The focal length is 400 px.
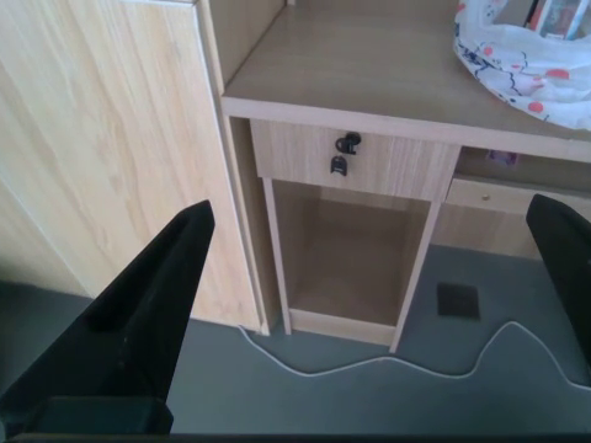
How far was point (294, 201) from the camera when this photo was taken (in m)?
0.836

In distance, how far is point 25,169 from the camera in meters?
0.740

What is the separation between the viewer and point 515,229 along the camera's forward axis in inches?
42.94

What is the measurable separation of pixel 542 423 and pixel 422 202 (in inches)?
24.18

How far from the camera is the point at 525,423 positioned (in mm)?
885

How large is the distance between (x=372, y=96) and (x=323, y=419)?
2.344 feet

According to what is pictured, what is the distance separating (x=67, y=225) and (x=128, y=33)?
0.472 meters

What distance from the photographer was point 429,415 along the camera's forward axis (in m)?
0.905

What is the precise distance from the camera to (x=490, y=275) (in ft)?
3.677

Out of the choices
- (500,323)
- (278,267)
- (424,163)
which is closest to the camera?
(424,163)

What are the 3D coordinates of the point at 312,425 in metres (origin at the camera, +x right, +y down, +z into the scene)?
(0.038, 0.455, 0.902)

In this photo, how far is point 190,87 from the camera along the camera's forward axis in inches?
21.46

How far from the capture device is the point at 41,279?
3.416 ft

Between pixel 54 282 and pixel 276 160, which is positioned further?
pixel 54 282

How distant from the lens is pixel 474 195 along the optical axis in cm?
58.0

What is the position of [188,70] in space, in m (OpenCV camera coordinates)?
(-0.132, -0.189, 0.528)

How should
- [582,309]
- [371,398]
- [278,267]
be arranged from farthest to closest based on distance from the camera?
[371,398] → [278,267] → [582,309]

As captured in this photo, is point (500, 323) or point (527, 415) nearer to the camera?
point (527, 415)

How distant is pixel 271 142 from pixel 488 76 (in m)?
0.306

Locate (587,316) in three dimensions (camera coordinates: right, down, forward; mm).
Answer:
(72, 23, 94)

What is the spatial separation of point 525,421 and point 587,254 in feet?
3.335

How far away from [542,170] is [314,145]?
0.338 m

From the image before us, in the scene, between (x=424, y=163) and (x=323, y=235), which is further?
(x=323, y=235)
